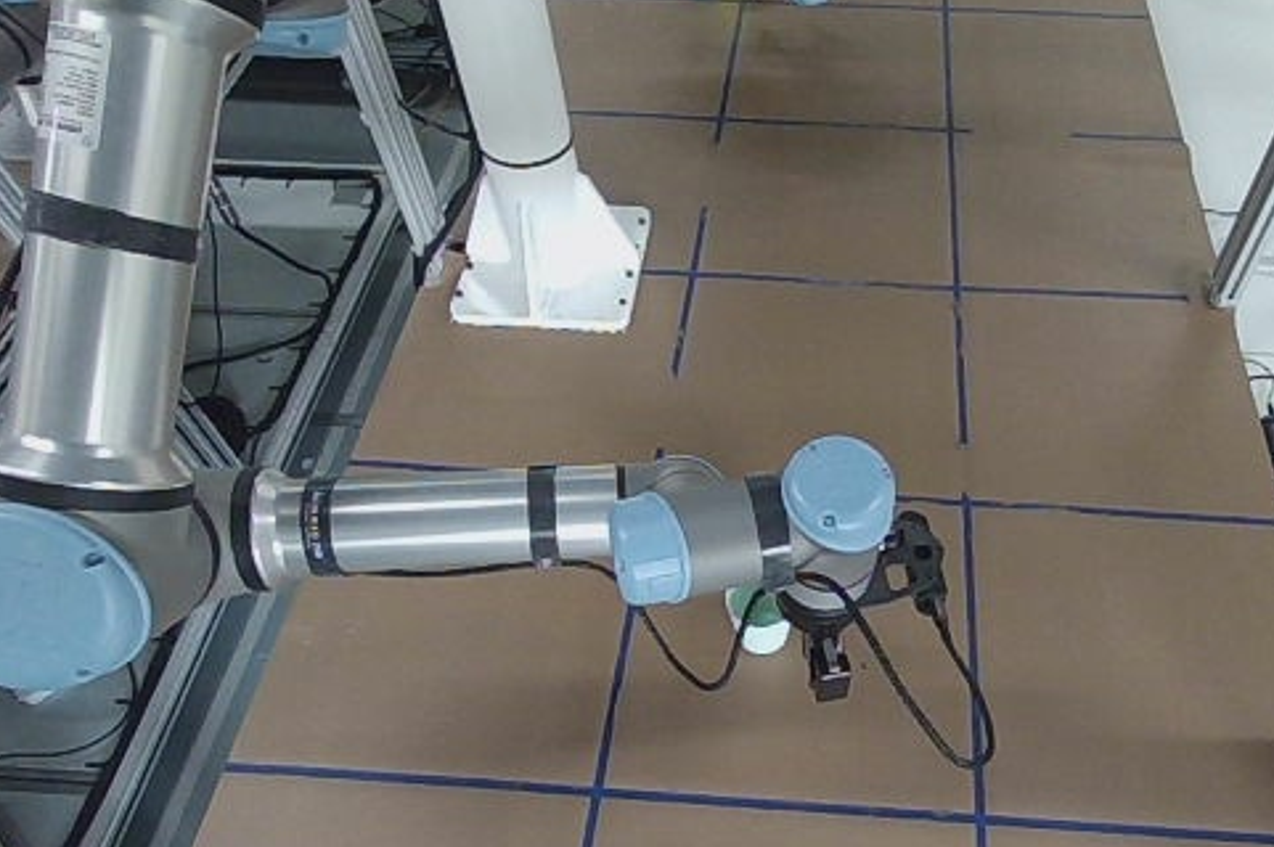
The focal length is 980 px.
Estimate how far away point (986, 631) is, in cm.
113.6
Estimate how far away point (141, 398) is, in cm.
57.9
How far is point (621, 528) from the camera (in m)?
0.647
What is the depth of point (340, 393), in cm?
243.9
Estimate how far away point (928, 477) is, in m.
1.261
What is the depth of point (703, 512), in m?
0.650
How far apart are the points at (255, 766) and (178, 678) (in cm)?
105.3
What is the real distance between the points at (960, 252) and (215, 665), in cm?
168.3
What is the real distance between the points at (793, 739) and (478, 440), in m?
0.592
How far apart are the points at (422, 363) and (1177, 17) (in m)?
1.768
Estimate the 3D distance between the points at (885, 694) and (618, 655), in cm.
30.6
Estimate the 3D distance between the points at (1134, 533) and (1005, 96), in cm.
96.1
